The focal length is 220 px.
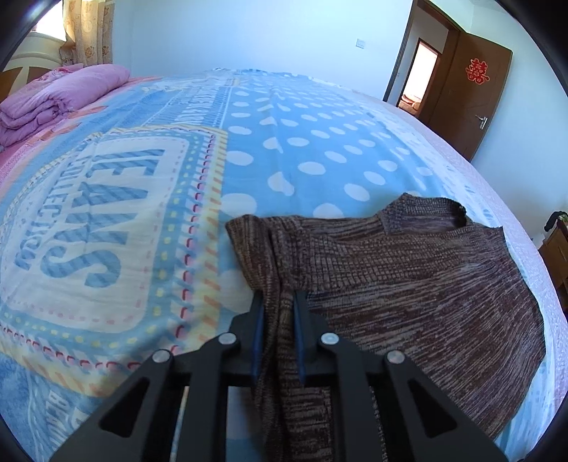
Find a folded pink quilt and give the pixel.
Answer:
(53,99)

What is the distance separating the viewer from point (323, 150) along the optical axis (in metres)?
0.272

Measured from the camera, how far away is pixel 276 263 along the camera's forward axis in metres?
0.125

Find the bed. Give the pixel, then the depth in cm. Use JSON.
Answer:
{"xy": [302, 149], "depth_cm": 25.9}

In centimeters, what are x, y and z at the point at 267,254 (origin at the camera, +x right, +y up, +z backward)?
(-0.6, -0.7, -12.5)

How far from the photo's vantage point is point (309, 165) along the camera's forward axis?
9.28 inches

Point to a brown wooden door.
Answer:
[476,92]

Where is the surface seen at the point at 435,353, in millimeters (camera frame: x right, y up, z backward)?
(110, -77, -107)

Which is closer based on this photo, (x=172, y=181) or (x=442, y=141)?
(x=172, y=181)

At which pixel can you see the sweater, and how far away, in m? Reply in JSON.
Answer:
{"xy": [408, 277], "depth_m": 0.144}

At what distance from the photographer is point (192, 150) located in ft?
0.681

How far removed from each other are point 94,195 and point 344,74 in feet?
7.175

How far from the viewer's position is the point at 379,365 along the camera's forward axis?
6.2 cm

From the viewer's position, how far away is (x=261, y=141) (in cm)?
24.8

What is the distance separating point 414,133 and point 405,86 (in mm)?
3964

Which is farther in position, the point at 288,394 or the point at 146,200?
the point at 146,200

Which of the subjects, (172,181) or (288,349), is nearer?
(288,349)

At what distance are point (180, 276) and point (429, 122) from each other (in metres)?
2.977

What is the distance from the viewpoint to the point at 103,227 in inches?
5.14

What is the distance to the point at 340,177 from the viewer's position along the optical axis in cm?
23.2
